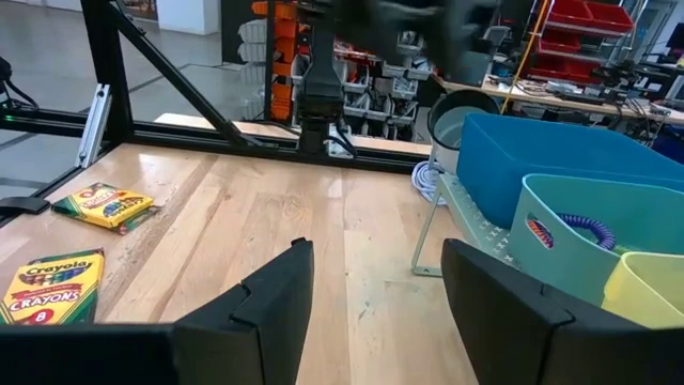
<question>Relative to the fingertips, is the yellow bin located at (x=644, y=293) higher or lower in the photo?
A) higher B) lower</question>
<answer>B)</answer>
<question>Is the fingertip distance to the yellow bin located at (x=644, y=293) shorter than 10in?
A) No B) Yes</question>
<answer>B)</answer>
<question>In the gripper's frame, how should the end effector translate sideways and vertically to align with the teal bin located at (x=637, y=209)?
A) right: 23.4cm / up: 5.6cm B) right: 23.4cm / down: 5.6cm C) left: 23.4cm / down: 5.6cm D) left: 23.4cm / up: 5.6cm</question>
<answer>B)</answer>
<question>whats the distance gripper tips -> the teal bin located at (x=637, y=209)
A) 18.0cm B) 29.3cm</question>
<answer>B)</answer>
